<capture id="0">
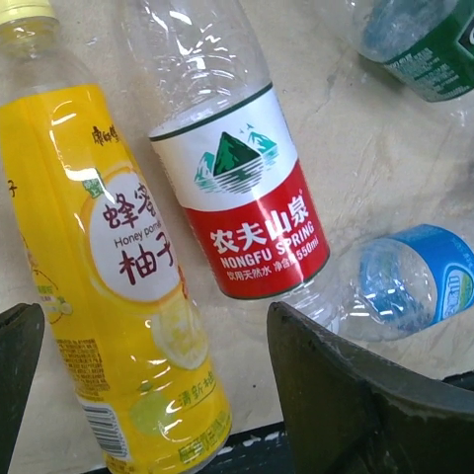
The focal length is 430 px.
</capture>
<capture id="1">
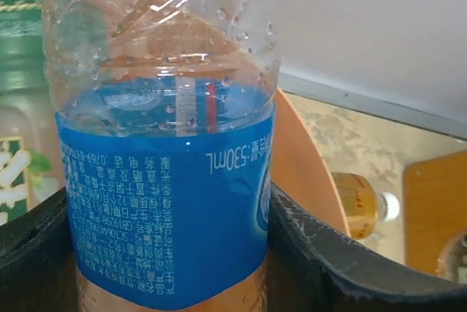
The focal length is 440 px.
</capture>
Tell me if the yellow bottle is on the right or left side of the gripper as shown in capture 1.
right
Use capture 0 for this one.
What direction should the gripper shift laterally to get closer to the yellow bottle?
left
